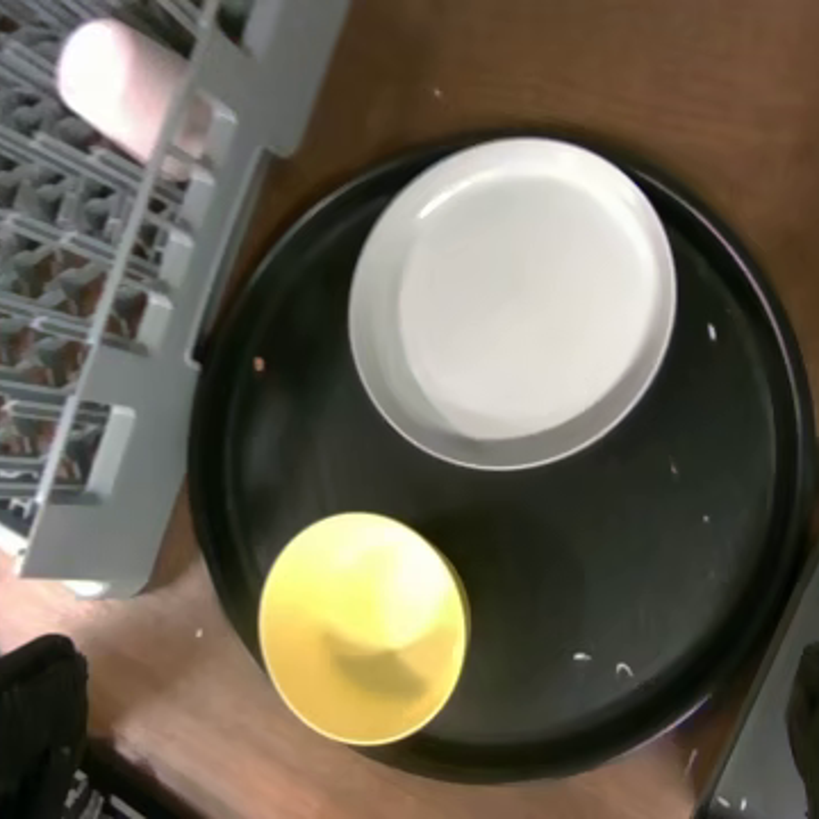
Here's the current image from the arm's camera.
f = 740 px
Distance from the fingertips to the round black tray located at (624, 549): 32 cm.
